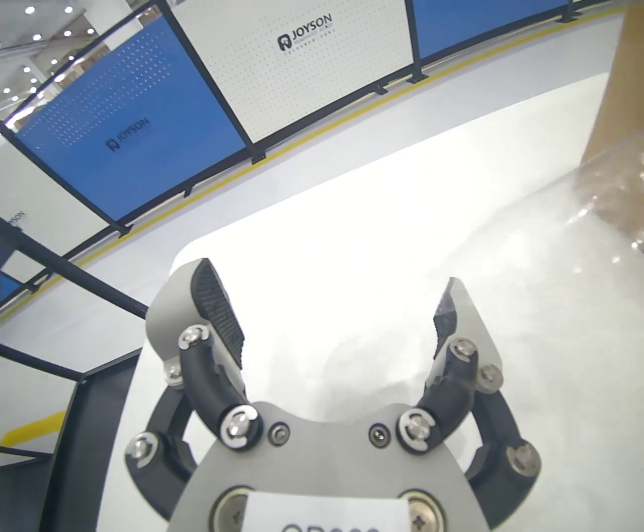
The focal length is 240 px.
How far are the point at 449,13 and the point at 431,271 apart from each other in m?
2.48

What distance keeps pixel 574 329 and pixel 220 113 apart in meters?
2.22

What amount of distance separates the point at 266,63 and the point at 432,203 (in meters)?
2.02

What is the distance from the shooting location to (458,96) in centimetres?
154.8

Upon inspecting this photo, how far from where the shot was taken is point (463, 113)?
1422 millimetres

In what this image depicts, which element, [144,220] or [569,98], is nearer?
[569,98]

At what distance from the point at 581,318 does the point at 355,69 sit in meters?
2.26

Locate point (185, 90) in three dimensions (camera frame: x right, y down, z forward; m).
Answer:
(-0.998, -1.224, 1.596)

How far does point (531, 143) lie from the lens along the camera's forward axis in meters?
0.23

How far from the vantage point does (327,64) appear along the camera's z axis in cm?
172.1

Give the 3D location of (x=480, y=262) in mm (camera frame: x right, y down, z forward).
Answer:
(115, -3, 179)

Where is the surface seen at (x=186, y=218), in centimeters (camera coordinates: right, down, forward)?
(-111.9, -37.9, 186.2)

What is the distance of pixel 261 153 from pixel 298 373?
7.285ft

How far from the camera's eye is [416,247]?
20.9 cm

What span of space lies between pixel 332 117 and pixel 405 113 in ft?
2.13

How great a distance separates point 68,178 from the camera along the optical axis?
1.74 m

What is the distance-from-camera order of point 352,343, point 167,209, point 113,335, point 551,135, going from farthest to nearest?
point 167,209, point 113,335, point 551,135, point 352,343

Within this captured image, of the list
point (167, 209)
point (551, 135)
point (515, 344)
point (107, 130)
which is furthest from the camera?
point (167, 209)

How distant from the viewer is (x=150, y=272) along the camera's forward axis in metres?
1.57

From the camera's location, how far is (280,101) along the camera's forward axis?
5.965 ft

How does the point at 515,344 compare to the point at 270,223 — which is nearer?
the point at 515,344

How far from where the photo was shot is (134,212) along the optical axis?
2.08 meters

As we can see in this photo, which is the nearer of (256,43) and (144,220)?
(256,43)
